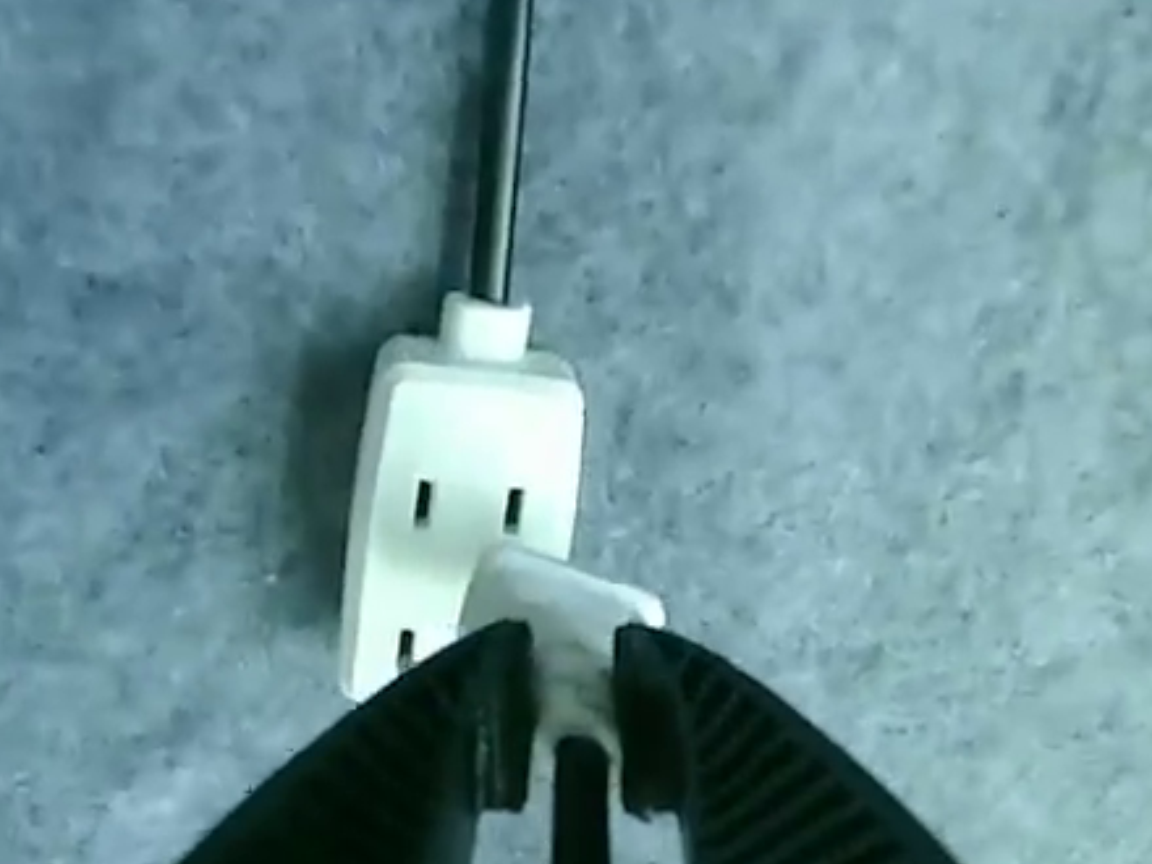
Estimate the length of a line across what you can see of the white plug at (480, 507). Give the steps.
True span ≈ 3.0 cm
Endpoints: (353, 490), (574, 520)
Span in the image = √((574 - 353)² + (520 - 490)²) = 223 px
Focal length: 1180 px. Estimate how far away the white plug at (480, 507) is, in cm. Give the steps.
Distance from the camera = focal length · true span / span in the image = 1180 · 3.0 / 223 = 15.9 cm
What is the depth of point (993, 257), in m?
0.173
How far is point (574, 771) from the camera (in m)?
0.119
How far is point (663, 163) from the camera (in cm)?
16.0
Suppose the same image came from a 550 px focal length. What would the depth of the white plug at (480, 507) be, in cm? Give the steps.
Distance from the camera = focal length · true span / span in the image = 550 · 3.0 / 223 = 7.4 cm
